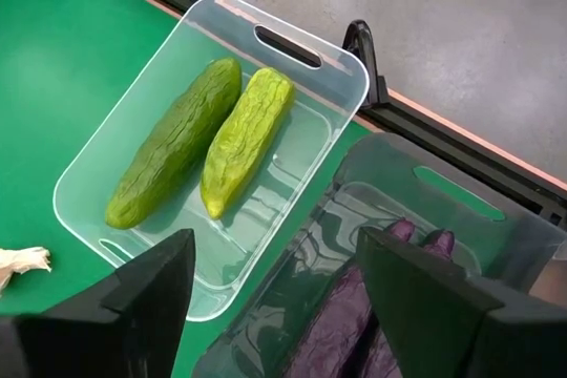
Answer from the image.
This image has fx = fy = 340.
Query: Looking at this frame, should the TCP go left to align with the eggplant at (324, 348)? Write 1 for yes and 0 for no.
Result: 0
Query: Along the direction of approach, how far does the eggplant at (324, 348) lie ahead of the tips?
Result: About 0.068m
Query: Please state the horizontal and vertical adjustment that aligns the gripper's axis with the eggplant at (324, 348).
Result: Right by 0.044m; down by 0.114m
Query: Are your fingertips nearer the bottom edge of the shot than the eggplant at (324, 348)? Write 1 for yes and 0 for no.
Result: 0
